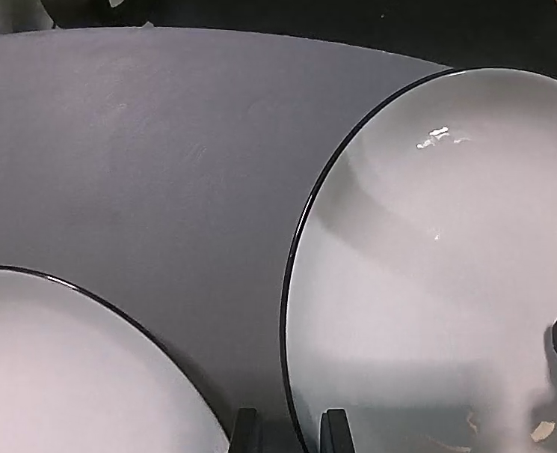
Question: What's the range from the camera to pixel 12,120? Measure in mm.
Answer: 162 mm

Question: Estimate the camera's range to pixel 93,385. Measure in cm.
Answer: 15 cm

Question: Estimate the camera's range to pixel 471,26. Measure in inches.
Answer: 17 in

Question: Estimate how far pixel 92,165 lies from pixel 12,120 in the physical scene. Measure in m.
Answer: 0.04 m

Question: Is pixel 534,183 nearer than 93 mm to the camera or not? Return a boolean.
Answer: False

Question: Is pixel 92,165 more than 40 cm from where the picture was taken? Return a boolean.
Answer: False

